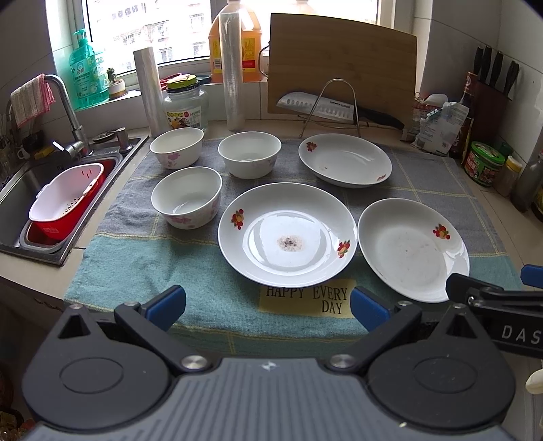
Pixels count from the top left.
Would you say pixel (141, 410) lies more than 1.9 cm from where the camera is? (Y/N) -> Y
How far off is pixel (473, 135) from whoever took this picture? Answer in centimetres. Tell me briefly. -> Pixel (473, 135) appears at a camera distance of 48.1 cm.
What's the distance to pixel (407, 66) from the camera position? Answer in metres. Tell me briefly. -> The depth of pixel (407, 66) is 0.450 m.
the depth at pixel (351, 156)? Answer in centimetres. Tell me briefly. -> From the lens, pixel (351, 156) is about 49.9 cm away.
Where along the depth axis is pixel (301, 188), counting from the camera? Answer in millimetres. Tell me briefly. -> Measured from the camera, pixel (301, 188) is 387 mm away.
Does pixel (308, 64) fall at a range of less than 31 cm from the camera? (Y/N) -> N
